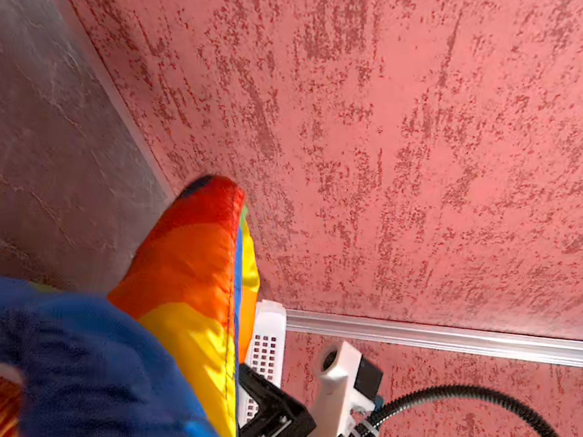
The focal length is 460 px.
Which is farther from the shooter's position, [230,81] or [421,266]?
[421,266]

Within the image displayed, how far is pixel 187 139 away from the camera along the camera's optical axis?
0.50 meters

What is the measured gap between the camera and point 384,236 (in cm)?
60.7

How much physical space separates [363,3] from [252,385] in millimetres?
258

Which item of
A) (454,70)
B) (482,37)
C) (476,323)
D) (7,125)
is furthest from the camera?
(476,323)

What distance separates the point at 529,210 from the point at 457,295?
9.60 inches

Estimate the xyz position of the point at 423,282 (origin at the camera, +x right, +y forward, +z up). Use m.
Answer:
(0.191, 0.711, -0.095)

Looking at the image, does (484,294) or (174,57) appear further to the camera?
(484,294)

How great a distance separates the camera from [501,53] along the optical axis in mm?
367

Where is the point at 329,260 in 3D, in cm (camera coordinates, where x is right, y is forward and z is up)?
(5.2, 69.0, -6.2)

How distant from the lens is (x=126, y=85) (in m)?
0.44

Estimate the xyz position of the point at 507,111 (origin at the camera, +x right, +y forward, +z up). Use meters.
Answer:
(0.168, 0.409, 0.076)

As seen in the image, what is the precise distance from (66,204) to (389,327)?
67.8cm

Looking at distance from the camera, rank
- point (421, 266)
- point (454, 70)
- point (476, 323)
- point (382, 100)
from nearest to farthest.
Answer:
point (454, 70) < point (382, 100) < point (421, 266) < point (476, 323)

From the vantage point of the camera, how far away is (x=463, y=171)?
478mm

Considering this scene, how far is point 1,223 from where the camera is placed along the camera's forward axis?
278 mm

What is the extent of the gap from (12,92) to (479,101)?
34.6cm

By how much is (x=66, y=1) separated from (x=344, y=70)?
216 mm

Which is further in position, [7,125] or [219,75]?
[219,75]

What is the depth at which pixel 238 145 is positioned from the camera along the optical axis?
0.50 m

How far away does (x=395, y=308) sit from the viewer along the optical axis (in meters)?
0.82

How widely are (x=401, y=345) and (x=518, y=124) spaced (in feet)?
1.85

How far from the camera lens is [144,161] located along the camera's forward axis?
1.549ft
